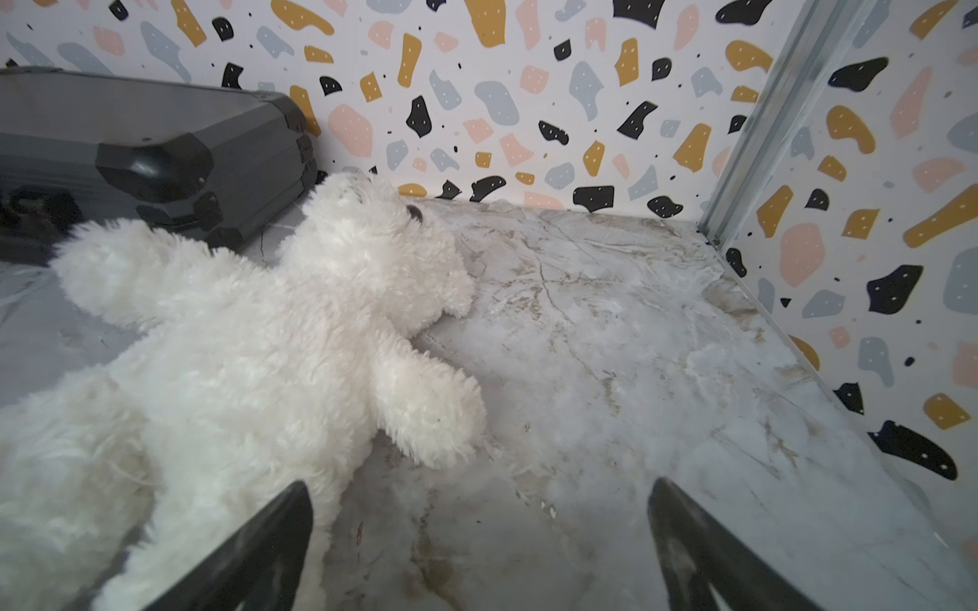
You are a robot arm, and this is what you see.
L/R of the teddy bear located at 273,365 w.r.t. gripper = Left
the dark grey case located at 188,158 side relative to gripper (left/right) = Left
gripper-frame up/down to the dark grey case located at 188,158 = Up: 0.061 metres
